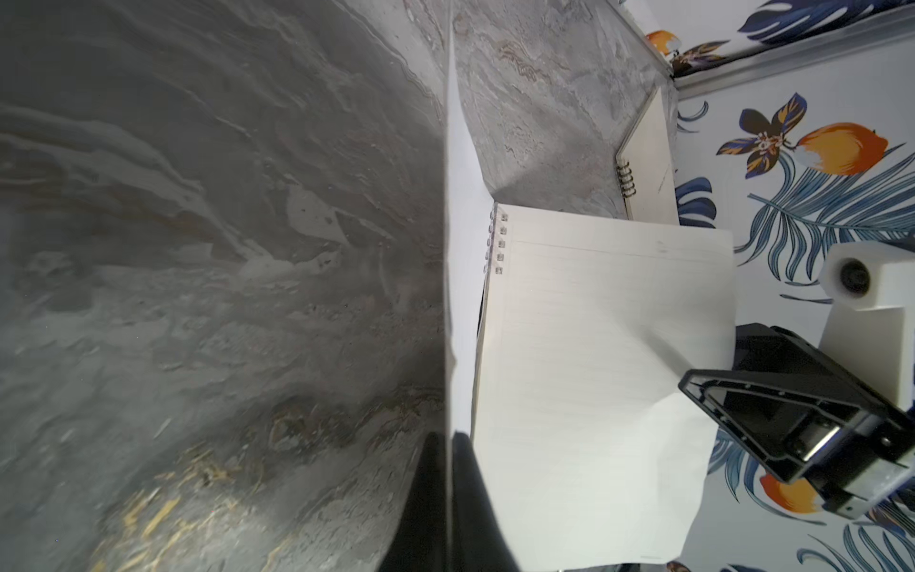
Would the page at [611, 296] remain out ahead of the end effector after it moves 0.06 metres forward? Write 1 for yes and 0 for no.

1

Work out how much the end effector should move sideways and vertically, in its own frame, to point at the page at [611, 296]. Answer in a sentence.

Shift 0.116 metres right and 0.031 metres down.

